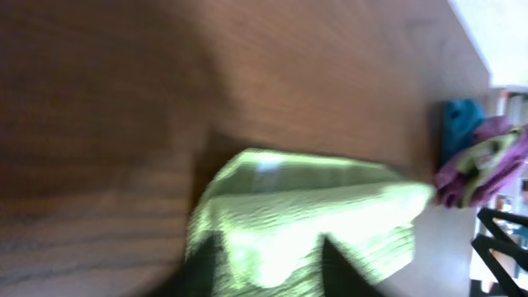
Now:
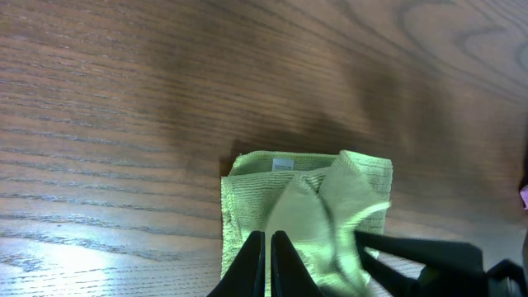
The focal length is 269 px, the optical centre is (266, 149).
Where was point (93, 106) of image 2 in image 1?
out of view
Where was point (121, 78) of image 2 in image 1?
out of view
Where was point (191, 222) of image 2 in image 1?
[135, 275]
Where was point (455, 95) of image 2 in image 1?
[404, 85]
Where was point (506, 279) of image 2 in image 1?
moved
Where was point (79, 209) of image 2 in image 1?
out of view
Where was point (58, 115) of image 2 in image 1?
out of view
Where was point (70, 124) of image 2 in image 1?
out of view
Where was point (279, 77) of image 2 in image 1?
[258, 44]
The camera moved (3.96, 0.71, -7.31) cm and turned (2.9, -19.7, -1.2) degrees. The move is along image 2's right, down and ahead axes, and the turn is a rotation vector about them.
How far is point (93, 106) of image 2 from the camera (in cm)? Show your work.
Same point in image 1: out of view, so can't triangulate
Depth ≈ 17.2 cm
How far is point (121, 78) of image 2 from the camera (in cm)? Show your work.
Same point in image 1: out of view, so can't triangulate
Depth ≈ 17.8 cm
